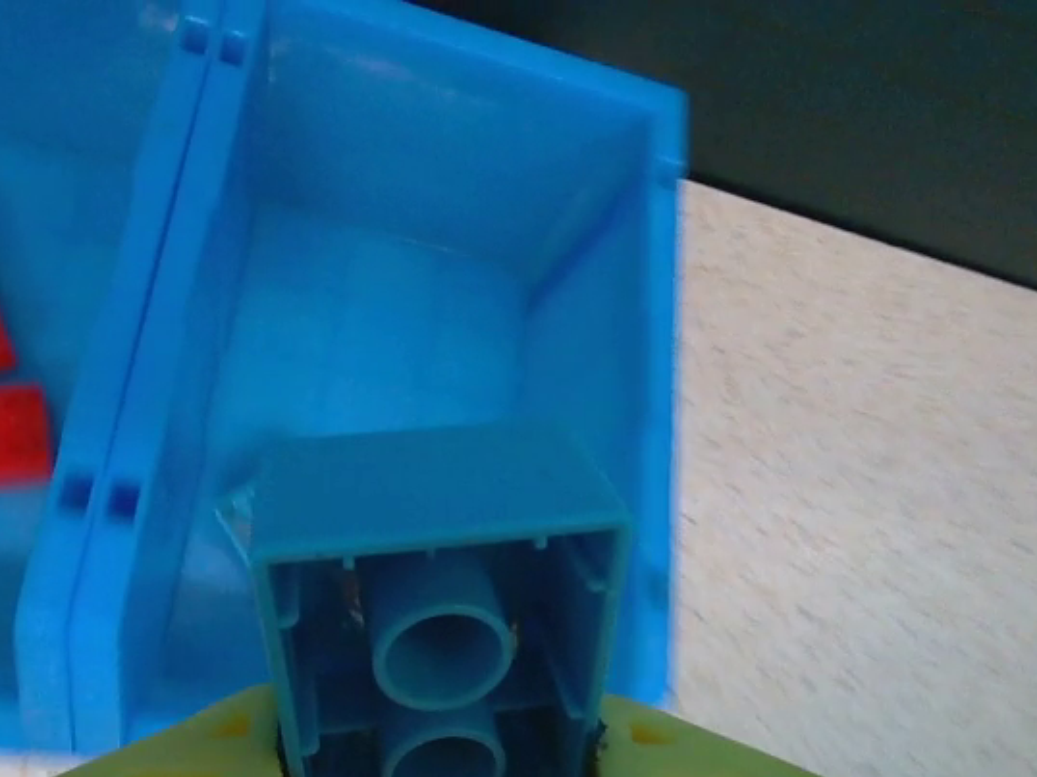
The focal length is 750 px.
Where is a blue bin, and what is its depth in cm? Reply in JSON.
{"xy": [421, 236], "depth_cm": 33.3}
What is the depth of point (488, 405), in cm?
32.8
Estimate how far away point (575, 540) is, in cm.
7.3
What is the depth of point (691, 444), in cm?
35.6
